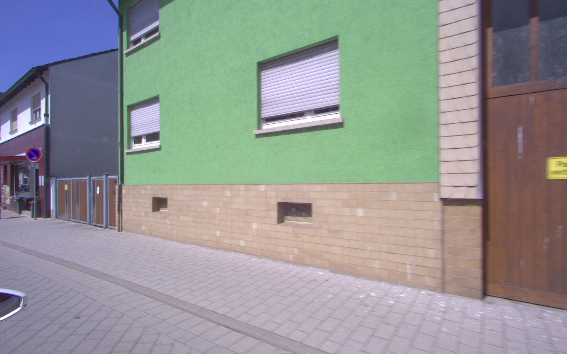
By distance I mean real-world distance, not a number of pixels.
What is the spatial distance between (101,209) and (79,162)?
5.56 meters

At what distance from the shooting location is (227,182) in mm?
6293

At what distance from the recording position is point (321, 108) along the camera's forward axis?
5040mm

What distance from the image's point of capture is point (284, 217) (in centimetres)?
554

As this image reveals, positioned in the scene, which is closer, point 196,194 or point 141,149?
point 196,194

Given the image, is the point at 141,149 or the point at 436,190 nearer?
the point at 436,190

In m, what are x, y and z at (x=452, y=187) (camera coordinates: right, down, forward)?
(2.18, 0.07, 3.74)

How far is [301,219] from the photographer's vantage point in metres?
5.30

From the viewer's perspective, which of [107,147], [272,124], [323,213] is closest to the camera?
[323,213]

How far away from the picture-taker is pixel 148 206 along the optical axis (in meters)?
8.06

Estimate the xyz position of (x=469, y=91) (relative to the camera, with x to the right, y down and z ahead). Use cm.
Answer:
(233, -109, 363)

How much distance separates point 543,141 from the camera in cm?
347

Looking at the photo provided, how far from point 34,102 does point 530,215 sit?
20.3 meters

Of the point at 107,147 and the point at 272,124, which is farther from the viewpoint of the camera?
the point at 107,147

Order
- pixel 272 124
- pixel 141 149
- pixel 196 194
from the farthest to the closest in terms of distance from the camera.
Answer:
pixel 141 149 → pixel 196 194 → pixel 272 124

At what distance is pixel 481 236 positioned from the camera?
3.60m

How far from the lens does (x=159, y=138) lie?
8.68m

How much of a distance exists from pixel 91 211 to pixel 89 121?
19.7 ft

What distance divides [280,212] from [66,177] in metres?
12.9

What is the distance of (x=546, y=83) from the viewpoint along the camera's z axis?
3467 mm

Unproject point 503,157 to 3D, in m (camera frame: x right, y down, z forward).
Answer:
(2.81, -0.31, 3.71)

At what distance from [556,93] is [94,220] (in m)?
12.5

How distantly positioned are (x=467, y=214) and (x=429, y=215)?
1.42 feet
